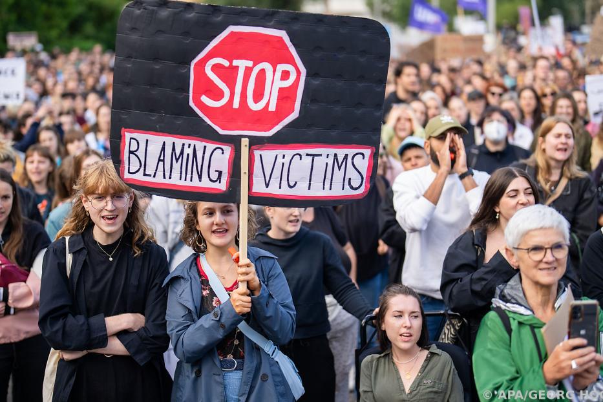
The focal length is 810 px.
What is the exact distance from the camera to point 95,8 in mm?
51531

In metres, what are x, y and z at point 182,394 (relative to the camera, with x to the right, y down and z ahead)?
(-0.57, 0.93, 3.90)

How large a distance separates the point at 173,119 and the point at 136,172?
29 centimetres

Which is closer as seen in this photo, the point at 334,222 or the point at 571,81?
the point at 334,222

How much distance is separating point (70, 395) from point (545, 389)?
2336 mm

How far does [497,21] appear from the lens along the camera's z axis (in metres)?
57.7

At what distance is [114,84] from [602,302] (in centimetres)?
289

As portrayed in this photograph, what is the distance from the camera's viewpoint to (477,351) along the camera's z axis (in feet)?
11.5

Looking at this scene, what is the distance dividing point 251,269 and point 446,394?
1304 millimetres

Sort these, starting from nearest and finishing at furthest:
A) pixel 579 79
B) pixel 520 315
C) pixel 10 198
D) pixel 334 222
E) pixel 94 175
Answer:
pixel 520 315, pixel 94 175, pixel 10 198, pixel 334 222, pixel 579 79

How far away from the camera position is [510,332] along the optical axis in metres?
3.40

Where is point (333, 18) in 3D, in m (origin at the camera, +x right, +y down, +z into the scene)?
(0.14, -0.83, 3.70)

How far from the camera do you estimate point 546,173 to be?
626cm

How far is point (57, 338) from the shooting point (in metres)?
4.01

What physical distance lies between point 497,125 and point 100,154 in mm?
3752

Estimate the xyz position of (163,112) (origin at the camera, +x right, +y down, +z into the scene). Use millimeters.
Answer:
(-622, -397, 3656)

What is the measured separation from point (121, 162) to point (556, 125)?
383 cm

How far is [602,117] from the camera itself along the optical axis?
891 centimetres

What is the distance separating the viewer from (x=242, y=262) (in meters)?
3.62

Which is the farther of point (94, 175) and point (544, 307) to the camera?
point (94, 175)

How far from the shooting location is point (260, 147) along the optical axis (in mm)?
3719

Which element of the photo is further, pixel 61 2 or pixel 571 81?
pixel 61 2

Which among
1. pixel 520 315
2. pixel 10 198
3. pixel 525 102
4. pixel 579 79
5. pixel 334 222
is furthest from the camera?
pixel 579 79
